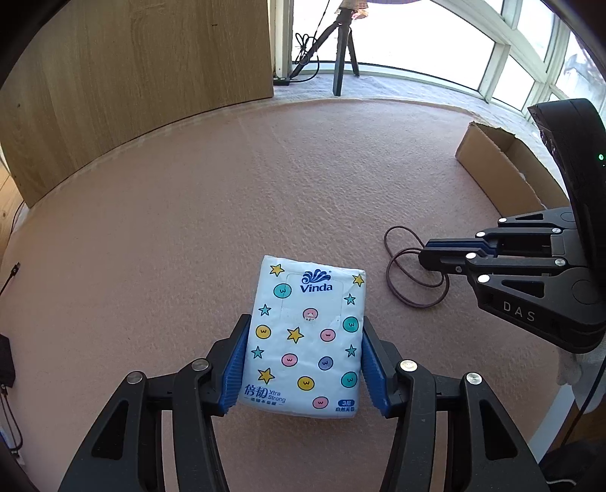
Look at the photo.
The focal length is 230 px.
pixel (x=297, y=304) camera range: 10 cm
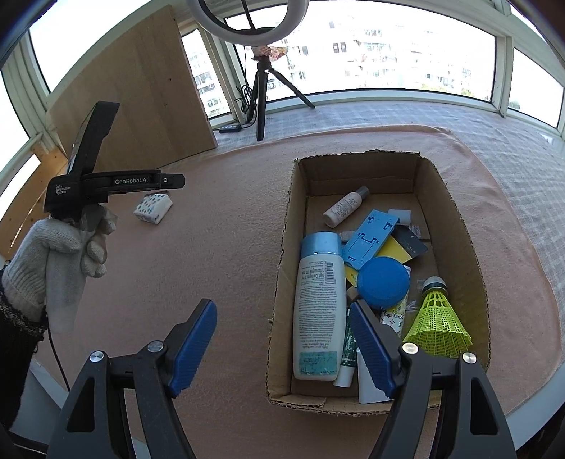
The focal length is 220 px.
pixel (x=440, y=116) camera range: 41 cm
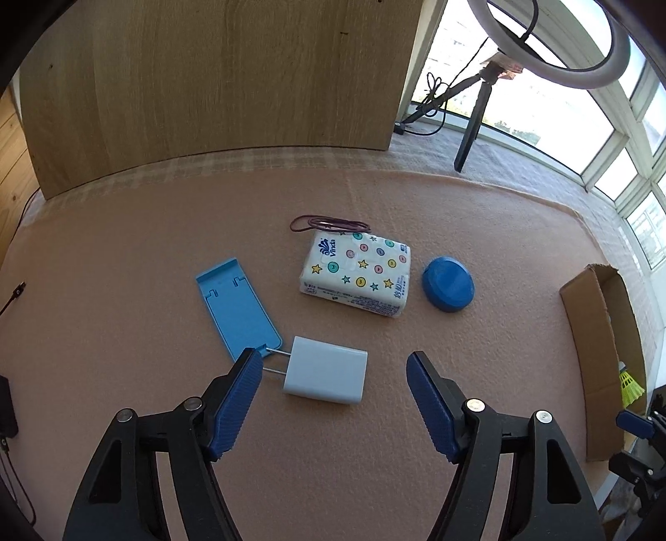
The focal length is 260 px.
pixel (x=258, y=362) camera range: 11 cm
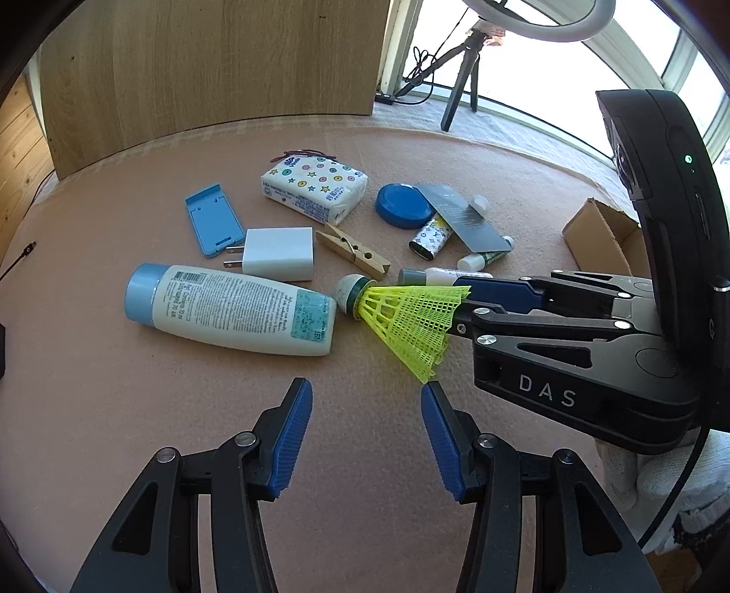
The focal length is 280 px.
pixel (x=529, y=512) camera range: 14 cm
